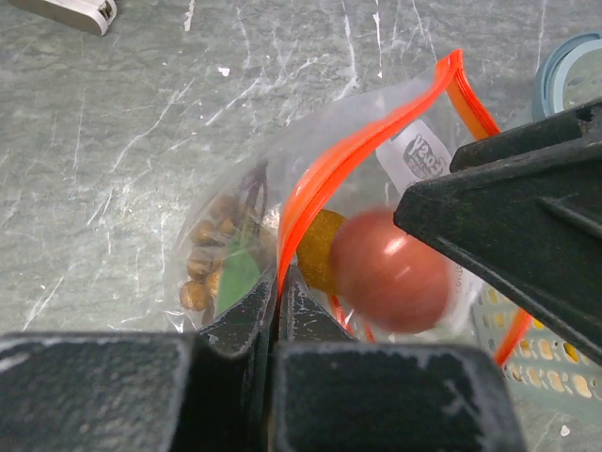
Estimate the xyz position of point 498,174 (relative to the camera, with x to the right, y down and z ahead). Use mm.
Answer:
(47, -13, 87)

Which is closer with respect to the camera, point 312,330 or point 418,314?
point 312,330

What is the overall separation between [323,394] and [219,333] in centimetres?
5.4

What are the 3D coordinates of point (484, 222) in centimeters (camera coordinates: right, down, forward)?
(4.6, -0.1, 9.2)

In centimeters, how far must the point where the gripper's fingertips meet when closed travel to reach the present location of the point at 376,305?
4.0

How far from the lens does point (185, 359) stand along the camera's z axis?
3.7 centimetres

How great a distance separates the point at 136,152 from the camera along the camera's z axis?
1.181 ft

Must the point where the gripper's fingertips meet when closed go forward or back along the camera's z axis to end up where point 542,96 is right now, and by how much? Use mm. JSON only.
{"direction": "forward", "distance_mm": 89}

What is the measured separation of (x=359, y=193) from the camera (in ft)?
1.268

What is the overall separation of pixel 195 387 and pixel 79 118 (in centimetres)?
40.1

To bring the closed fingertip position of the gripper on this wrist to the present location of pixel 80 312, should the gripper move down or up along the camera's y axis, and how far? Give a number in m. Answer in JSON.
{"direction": "down", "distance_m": 0.053}

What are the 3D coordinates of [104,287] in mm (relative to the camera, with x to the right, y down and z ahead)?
(-172, 52, 322)

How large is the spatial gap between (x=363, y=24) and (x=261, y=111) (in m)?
0.181

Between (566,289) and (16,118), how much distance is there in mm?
444

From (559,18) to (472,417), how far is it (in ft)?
2.187

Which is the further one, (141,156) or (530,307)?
(141,156)

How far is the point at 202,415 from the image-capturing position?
4.4 centimetres

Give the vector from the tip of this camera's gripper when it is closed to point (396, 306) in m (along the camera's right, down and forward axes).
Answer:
(0.041, 0.015, 0.012)

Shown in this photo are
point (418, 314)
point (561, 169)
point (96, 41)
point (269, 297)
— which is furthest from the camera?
point (96, 41)

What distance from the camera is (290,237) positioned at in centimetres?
11.7

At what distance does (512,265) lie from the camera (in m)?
0.091

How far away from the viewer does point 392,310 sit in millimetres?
162

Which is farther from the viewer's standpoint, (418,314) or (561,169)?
(418,314)

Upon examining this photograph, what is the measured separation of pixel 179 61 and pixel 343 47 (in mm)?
190

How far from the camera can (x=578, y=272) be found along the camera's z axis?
0.082 meters

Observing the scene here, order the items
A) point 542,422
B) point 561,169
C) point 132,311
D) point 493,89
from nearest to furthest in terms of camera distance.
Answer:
point 561,169 < point 132,311 < point 542,422 < point 493,89

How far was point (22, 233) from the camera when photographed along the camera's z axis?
1.061 ft
